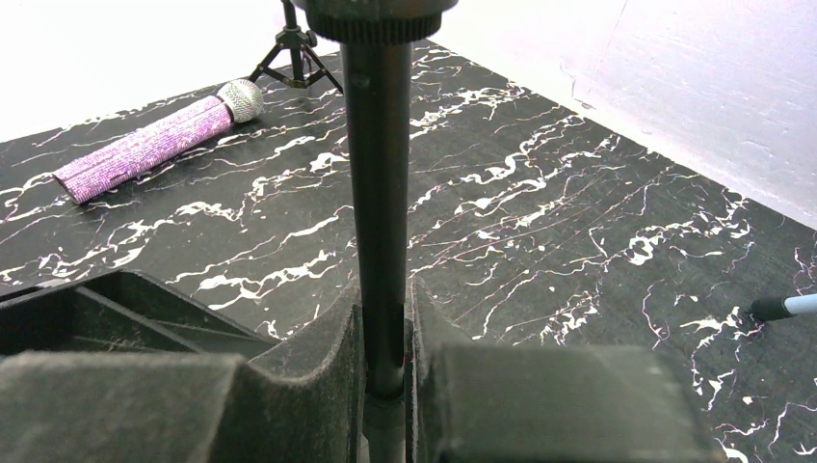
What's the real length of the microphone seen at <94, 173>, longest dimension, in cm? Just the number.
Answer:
23.1
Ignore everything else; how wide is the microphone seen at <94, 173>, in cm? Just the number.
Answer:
4.1
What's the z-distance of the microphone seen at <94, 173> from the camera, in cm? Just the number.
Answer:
41.0
